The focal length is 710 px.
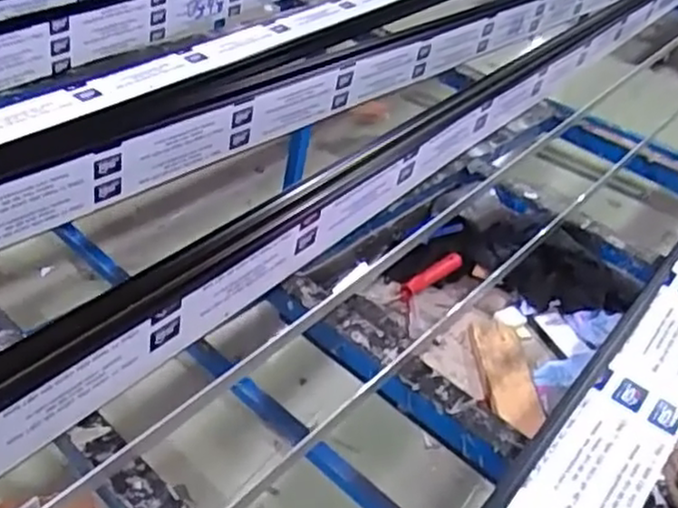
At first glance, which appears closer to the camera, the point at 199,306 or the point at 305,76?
the point at 199,306

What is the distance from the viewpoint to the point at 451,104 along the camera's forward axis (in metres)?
1.200

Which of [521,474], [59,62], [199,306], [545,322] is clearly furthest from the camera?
[59,62]

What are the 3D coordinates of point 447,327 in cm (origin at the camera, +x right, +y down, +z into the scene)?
(15.4, 10.6, 105.8)

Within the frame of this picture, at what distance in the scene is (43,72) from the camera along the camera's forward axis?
3.973 feet

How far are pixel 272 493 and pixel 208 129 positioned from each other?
0.956 m

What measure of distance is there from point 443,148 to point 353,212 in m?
0.257

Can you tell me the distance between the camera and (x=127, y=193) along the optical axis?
1001mm

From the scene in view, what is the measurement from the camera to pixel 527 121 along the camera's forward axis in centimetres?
152.9

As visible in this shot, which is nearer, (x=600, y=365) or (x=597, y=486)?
(x=597, y=486)

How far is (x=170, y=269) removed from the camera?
0.763 m

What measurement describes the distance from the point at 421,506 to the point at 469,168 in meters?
0.884

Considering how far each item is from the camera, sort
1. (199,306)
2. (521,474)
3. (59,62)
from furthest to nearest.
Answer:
(59,62)
(199,306)
(521,474)

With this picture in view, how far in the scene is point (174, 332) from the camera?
2.508ft

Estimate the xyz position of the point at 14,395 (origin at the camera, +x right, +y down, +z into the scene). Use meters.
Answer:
(-0.288, 0.125, 0.599)

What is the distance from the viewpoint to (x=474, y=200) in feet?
3.957

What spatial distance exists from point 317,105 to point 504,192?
0.356 metres

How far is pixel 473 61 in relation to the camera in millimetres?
1668

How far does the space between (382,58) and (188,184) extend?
5.191 feet

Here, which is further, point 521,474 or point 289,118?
point 289,118

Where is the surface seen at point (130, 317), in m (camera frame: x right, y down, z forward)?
(-0.211, 0.064, 0.696)

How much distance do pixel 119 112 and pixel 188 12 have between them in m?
0.534

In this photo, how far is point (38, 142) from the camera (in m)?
0.965
